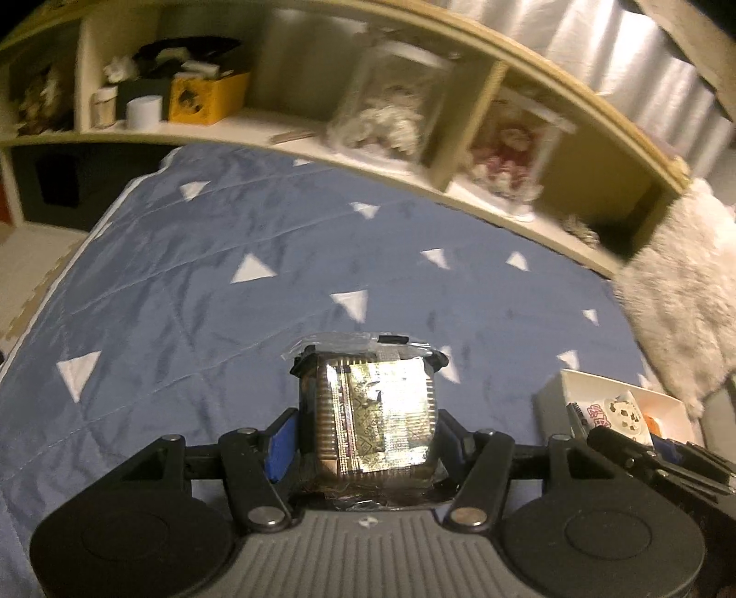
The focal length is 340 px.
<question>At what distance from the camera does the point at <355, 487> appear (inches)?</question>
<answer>4.8 in</answer>
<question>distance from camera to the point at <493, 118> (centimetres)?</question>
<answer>50.7 cm</answer>
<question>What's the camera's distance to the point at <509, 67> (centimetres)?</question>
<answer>36.2 cm</answer>
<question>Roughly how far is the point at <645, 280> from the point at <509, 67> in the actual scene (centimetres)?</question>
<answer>45.7 cm</answer>
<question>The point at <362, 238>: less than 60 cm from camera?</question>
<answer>yes</answer>
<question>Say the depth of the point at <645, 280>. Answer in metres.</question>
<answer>0.495 m</answer>
